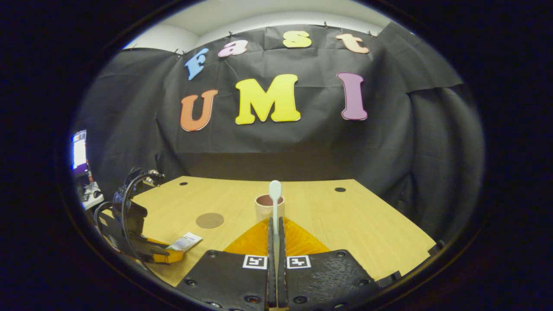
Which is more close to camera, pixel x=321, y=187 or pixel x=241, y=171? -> pixel x=321, y=187
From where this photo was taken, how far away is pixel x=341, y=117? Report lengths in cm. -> approximately 63.4 centimetres
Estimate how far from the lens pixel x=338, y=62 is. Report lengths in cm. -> approximately 57.9 centimetres
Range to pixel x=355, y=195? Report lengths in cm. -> approximately 50.9 centimetres
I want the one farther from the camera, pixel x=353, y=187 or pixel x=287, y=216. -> pixel x=353, y=187
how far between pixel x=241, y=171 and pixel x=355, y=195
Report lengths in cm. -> approximately 60.5 centimetres
